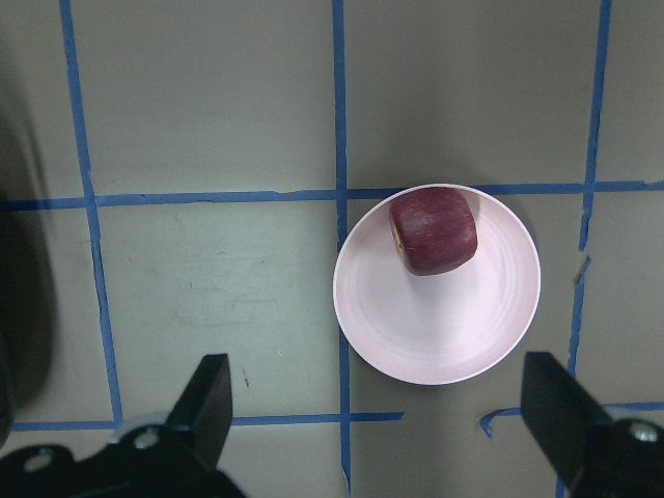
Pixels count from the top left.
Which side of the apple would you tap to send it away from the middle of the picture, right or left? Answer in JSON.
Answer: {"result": "left"}
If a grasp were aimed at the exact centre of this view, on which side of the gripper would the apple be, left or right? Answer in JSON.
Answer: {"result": "right"}
